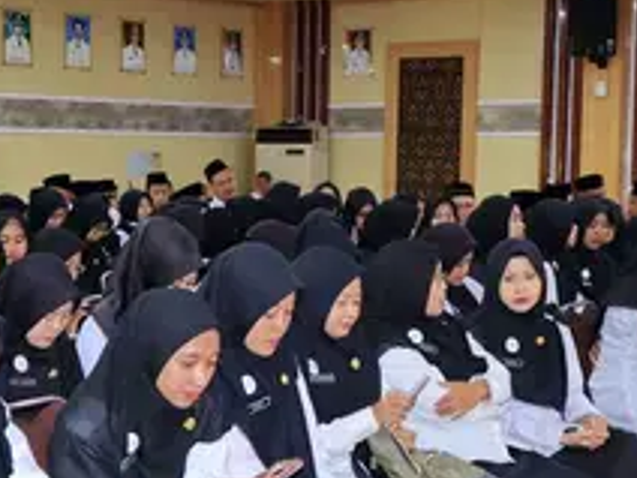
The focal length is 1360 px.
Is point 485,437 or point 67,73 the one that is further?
point 67,73

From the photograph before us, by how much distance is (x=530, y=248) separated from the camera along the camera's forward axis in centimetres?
465

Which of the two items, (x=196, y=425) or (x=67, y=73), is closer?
(x=196, y=425)

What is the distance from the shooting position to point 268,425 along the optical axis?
3571mm

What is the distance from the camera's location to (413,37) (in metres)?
16.1

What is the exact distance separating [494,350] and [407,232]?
337 centimetres

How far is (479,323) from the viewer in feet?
15.5

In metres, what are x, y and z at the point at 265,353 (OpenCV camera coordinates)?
(-0.14, 0.31, 3.61)

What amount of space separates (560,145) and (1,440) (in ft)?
42.0

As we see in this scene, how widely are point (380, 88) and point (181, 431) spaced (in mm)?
13454

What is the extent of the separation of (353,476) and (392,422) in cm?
25

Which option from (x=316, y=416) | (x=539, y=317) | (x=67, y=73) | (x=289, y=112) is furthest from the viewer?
(x=289, y=112)

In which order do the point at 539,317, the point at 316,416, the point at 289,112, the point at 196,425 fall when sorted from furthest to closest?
the point at 289,112 > the point at 539,317 > the point at 316,416 > the point at 196,425

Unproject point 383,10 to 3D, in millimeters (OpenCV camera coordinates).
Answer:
(746, -2684, 16266)

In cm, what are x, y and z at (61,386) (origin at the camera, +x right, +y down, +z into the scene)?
(-89, 51, 462)

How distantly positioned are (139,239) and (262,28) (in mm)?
12171

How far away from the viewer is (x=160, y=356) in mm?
3073

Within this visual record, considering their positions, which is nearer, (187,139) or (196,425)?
(196,425)

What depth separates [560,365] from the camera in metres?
4.67

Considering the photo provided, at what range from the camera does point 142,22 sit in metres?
15.3

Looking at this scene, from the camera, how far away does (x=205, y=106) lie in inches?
639

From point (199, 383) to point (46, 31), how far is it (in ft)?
38.3

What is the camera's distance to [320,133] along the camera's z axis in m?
16.3
